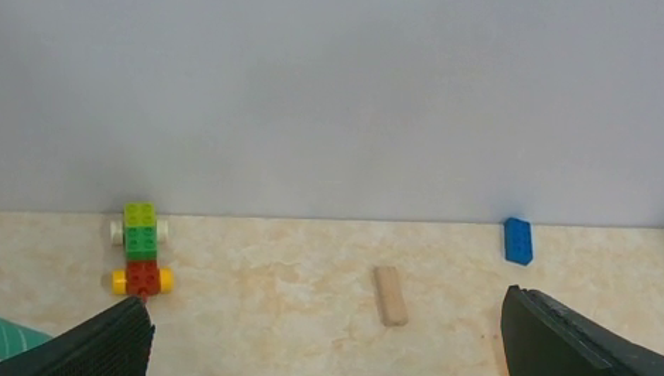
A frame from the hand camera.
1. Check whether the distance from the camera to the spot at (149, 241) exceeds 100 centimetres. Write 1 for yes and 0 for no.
0
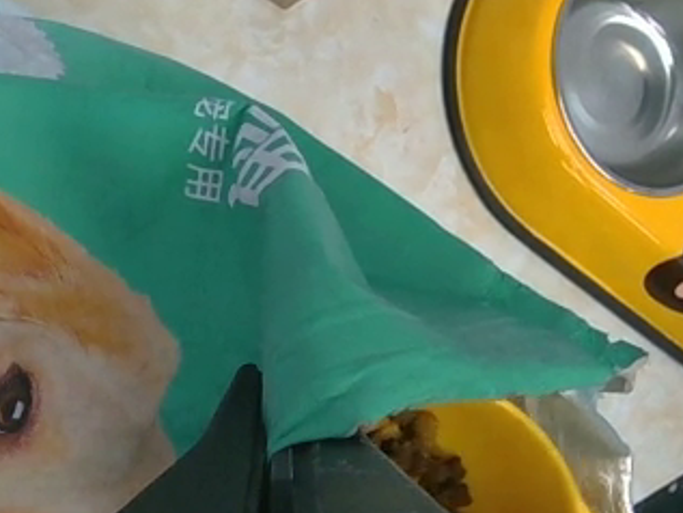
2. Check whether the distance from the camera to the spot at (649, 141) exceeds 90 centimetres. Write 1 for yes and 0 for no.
0
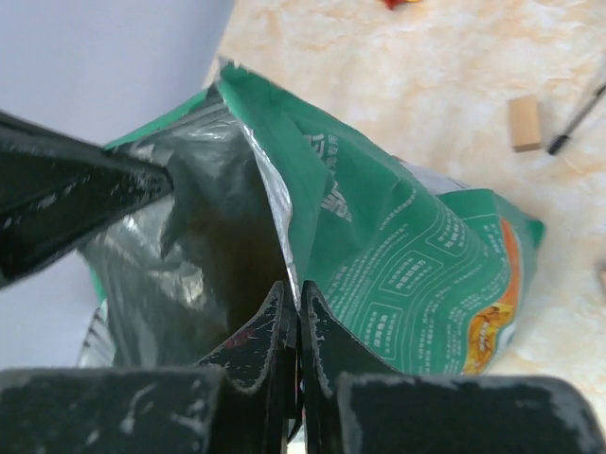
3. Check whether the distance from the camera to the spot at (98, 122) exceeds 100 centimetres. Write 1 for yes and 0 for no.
0
